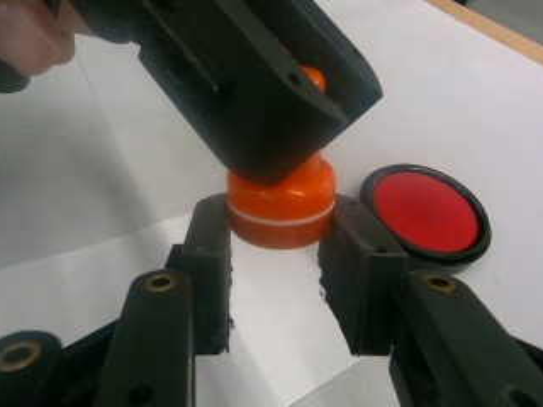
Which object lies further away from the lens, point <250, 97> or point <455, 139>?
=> Point <455, 139>
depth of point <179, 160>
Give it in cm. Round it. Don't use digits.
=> Twenty-two centimetres
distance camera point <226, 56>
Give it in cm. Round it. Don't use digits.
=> Seven centimetres
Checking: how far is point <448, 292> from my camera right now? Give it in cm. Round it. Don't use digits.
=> Seven centimetres
